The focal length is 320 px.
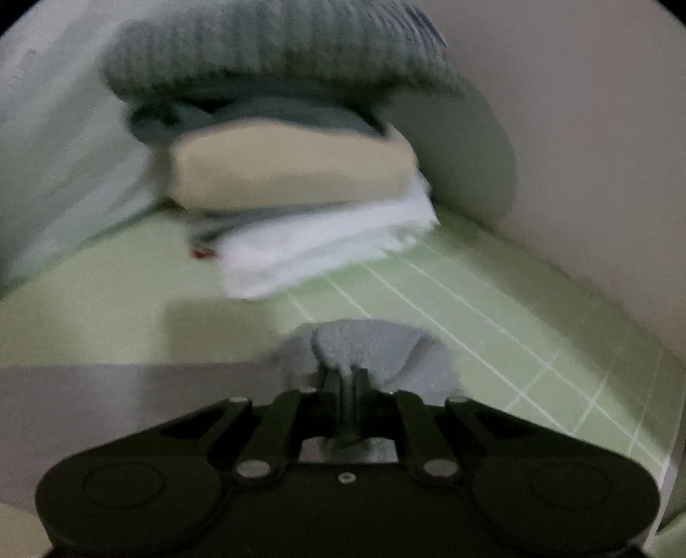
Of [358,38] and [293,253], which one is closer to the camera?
[358,38]

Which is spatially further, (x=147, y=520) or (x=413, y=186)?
(x=413, y=186)

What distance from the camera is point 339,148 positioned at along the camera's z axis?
8.35 inches

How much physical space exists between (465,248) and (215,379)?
262 millimetres

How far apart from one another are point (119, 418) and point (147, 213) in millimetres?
361

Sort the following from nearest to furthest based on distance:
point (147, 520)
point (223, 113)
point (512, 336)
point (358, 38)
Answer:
point (147, 520) → point (358, 38) → point (223, 113) → point (512, 336)

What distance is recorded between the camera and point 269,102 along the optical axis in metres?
0.190

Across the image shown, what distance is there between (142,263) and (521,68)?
457 mm

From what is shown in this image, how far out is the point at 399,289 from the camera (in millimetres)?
260

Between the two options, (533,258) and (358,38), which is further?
(533,258)

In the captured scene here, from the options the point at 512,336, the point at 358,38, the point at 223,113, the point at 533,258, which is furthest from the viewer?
the point at 533,258

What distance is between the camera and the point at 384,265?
0.943 feet

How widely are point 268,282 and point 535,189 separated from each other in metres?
0.281

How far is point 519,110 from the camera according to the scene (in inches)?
9.98

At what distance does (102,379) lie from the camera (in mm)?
180

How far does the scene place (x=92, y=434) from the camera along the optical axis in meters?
0.144

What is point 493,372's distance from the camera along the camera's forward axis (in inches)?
7.50

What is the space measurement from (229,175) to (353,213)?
102 millimetres

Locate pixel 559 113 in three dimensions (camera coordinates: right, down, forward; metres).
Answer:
(0.202, -0.176, 0.220)

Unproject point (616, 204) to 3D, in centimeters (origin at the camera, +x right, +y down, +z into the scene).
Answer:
(24.9, -8.6, 21.1)

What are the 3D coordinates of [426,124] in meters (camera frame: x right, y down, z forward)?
(0.100, -0.224, 0.363)

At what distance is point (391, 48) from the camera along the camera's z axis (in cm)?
16.6

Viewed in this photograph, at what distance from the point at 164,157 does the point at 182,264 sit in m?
0.189
